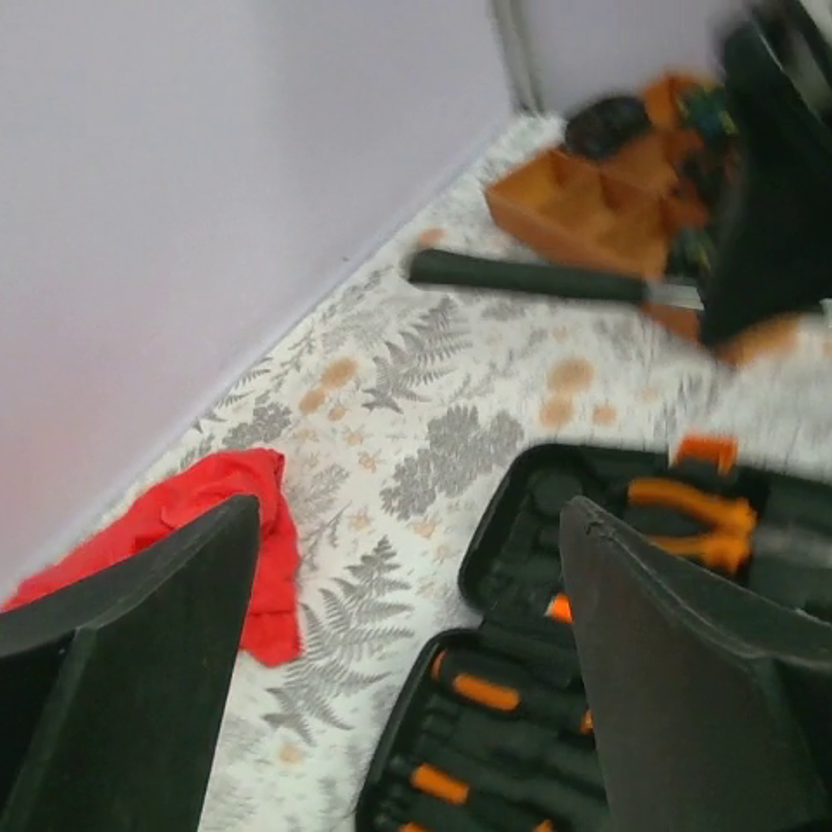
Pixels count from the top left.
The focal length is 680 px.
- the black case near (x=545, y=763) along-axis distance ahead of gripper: 9 millimetres
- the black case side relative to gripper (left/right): right
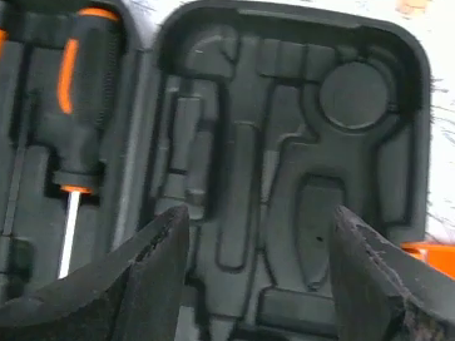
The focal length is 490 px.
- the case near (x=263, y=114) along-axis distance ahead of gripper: 106 millimetres
